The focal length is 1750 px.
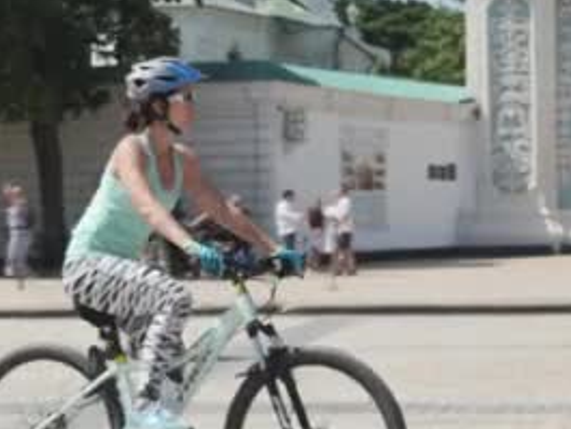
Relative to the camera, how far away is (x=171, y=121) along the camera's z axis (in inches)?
282

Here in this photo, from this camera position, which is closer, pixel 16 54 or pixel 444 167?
pixel 16 54

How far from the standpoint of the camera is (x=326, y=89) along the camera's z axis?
3707cm

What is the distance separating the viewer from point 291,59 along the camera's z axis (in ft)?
222

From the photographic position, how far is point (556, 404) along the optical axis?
37.9 ft

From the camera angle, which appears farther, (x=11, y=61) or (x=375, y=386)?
(x=11, y=61)

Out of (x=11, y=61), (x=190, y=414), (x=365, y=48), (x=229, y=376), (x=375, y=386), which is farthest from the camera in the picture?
(x=365, y=48)

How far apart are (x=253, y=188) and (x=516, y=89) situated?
9370 mm

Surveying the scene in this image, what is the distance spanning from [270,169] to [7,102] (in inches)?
232

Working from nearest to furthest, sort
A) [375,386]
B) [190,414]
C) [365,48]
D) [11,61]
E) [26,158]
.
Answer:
[375,386], [190,414], [11,61], [26,158], [365,48]

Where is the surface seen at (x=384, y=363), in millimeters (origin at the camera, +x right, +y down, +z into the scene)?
(852, 1278, 15033)

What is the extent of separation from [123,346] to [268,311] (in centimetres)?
67

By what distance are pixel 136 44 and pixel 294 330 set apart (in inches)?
638

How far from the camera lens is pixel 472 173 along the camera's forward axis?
4264 centimetres

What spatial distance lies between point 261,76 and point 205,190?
2869 centimetres

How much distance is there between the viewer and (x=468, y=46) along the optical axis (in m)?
42.8

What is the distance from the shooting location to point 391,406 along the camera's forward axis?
261 inches

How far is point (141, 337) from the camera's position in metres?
7.14

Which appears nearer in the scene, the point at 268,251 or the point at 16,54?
the point at 268,251

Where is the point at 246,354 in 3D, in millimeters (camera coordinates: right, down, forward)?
(-334, 1207, 15061)

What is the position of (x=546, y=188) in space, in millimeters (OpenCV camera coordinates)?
(6283, -623, 42185)

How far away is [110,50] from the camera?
116 feet

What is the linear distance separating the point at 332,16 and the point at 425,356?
61336mm
